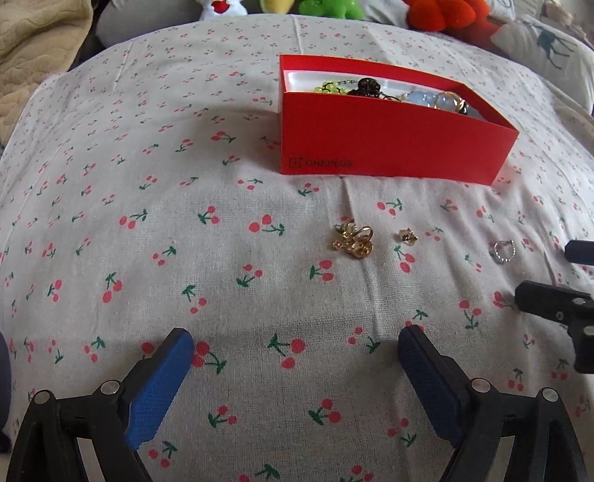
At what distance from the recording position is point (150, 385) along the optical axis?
0.237 feet

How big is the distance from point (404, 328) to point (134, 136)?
0.825 ft

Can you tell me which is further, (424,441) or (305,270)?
(305,270)

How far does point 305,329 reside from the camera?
11.4cm

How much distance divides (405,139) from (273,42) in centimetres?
33.0

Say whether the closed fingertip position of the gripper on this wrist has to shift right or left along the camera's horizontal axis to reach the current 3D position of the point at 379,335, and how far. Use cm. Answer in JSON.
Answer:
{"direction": "right", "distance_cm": 3.6}

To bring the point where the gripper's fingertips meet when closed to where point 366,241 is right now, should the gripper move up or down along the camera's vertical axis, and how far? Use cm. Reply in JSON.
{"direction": "up", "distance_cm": 3.9}

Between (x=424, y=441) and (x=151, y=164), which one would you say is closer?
(x=424, y=441)

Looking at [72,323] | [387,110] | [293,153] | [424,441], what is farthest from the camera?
[293,153]

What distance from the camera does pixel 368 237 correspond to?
0.145 meters

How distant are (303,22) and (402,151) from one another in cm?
39.9

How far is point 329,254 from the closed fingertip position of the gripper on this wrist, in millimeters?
37

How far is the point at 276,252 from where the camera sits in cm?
13.9

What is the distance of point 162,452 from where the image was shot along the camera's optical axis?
0.076 m

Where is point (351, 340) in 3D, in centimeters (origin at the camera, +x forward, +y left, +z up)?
(11.1, -2.3, -3.9)

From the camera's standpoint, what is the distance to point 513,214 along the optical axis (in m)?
0.165

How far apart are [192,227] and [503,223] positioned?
21.1 cm

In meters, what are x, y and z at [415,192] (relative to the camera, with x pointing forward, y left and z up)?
(0.171, -0.081, 0.038)

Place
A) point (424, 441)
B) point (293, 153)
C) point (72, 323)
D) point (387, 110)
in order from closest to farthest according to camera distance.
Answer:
point (424, 441), point (72, 323), point (387, 110), point (293, 153)

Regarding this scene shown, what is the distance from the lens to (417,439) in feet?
0.261

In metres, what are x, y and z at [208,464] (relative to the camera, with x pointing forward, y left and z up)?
(0.075, 0.033, -0.081)

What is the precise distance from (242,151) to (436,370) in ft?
0.568

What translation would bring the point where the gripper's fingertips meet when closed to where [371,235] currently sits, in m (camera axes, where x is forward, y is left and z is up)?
(0.015, -0.041, 0.042)

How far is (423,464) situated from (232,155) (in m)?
0.204

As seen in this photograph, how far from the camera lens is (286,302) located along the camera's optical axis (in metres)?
0.123

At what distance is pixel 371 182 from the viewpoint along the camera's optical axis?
171 mm

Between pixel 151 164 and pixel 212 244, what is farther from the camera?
pixel 151 164
